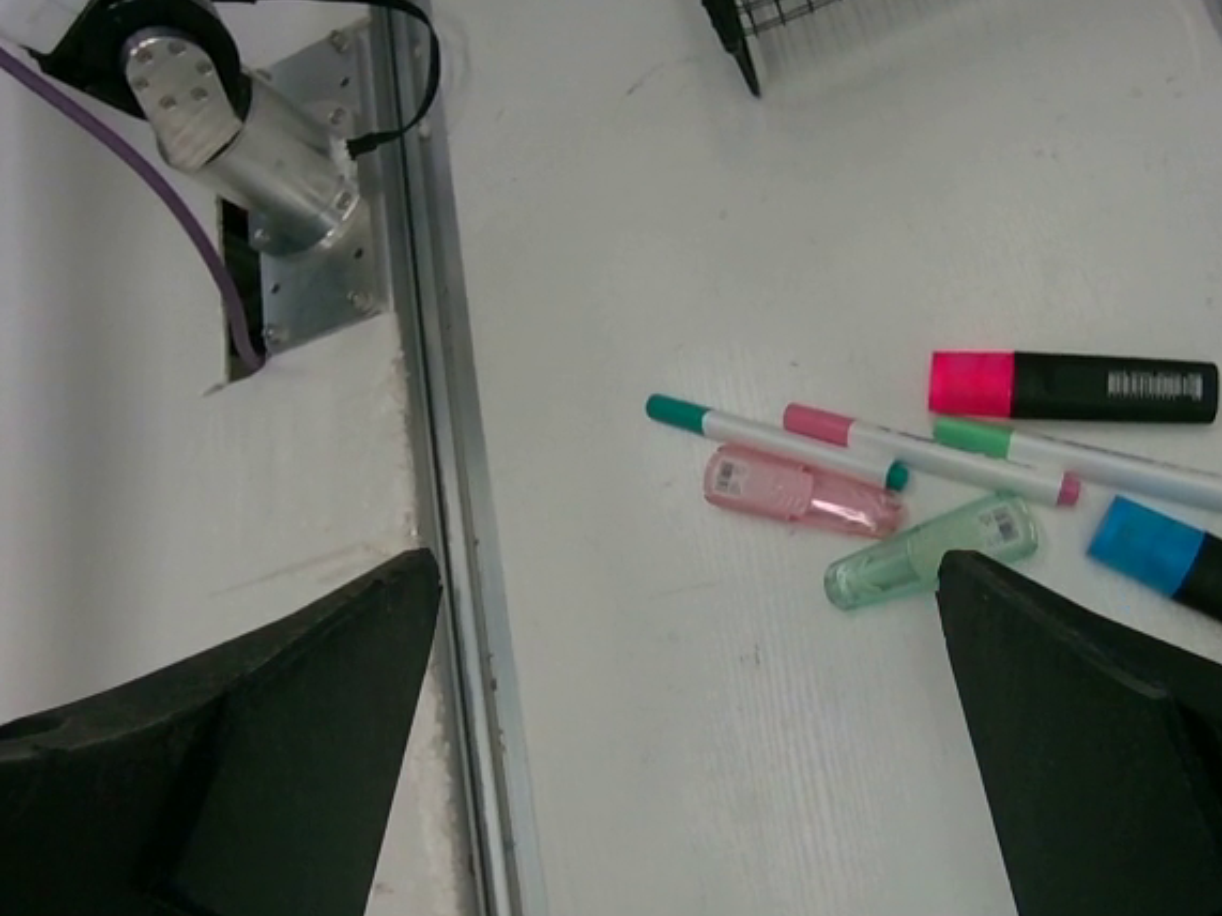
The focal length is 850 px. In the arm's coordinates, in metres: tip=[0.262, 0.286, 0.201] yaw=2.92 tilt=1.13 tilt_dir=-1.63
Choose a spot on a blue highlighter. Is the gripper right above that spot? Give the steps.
Blue highlighter: pixel (1220, 574)
Going straight down, the gripper lands at: (862, 623)
Error right in the picture ~ 0.127 m
Error up in the picture ~ 0.012 m
Picture right, in the arm's axes = (cos(yaw), sin(yaw)) = (cos(2.92), sin(2.92)) = (-0.976, 0.220)
Picture up, in the arm's axes = (-sin(yaw), cos(yaw)) = (-0.220, -0.976)
Move = error right * picture right + error up * picture up = 0.127 * (-0.976, 0.220) + 0.012 * (-0.220, -0.976) = (-0.127, 0.016) m
New position = tip + move = (0.262, 0.286) + (-0.127, 0.016) = (0.135, 0.302) m
Length of the move = sqrt((-0.127)**2 + 0.016**2) = 0.128 m
Lined up (within 0.02 m)? 0.128 >= 0.02, so no
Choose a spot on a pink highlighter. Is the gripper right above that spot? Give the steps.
Pink highlighter: pixel (1071, 384)
Going straight down, the gripper lands at: (862, 623)
Error right in the picture ~ 0.087 m
Error up in the picture ~ 0.086 m
Picture right, in the arm's axes = (cos(yaw), sin(yaw)) = (cos(2.92), sin(2.92)) = (-0.976, 0.220)
Picture up, in the arm's axes = (-sin(yaw), cos(yaw)) = (-0.220, -0.976)
Move = error right * picture right + error up * picture up = 0.087 * (-0.976, 0.220) + 0.086 * (-0.220, -0.976) = (-0.104, -0.065) m
New position = tip + move = (0.262, 0.286) + (-0.104, -0.065) = (0.158, 0.221) m
Length of the move = sqrt((-0.104)**2 + (-0.065)**2) = 0.123 m
Lined up (within 0.02 m)? 0.123 >= 0.02, so no
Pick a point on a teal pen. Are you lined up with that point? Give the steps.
Teal pen: pixel (771, 441)
Going straight down, the gripper lands at: (862, 623)
Error right in the picture ~ -0.034 m
Error up in the picture ~ 0.077 m
Picture right, in the arm's axes = (cos(yaw), sin(yaw)) = (cos(2.92), sin(2.92)) = (-0.976, 0.220)
Picture up, in the arm's axes = (-sin(yaw), cos(yaw)) = (-0.220, -0.976)
Move = error right * picture right + error up * picture up = -0.034 * (-0.976, 0.220) + 0.077 * (-0.220, -0.976) = (0.016, -0.083) m
New position = tip + move = (0.262, 0.286) + (0.016, -0.083) = (0.278, 0.203) m
Length of the move = sqrt(0.016**2 + (-0.083)**2) = 0.085 m
Lined up (within 0.02 m)? 0.085 >= 0.02, so no
